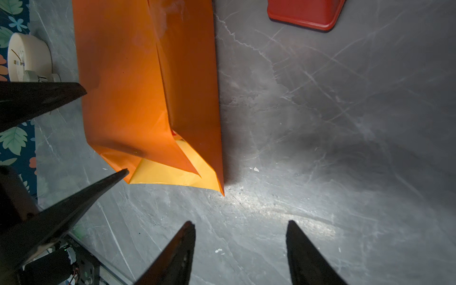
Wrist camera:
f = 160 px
To line the gripper up with the red tape dispenser @ 305,12, it should move 5.7 cm right and 11.7 cm up.
To be level with the red tape dispenser @ 305,12, the gripper must still advance 10.1 cm.
